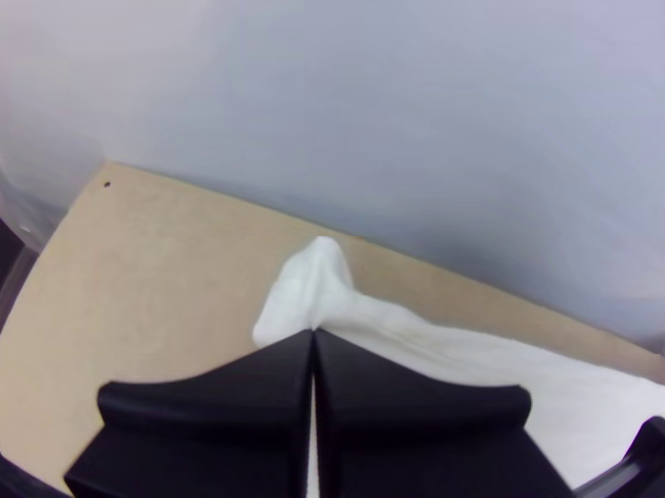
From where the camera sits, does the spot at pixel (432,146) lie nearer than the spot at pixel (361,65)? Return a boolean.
false
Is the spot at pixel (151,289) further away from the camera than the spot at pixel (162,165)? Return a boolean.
false
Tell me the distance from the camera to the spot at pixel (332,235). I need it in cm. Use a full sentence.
From the lens, the spot at pixel (332,235) is about 25.3 cm away.
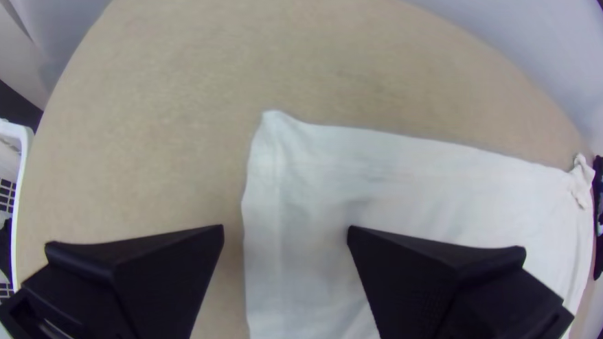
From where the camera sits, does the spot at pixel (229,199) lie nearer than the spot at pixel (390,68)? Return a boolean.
true
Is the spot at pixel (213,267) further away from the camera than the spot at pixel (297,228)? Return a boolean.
false
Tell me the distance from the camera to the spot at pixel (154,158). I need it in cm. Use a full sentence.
From the lens, the spot at pixel (154,158) is about 12.7 cm away.
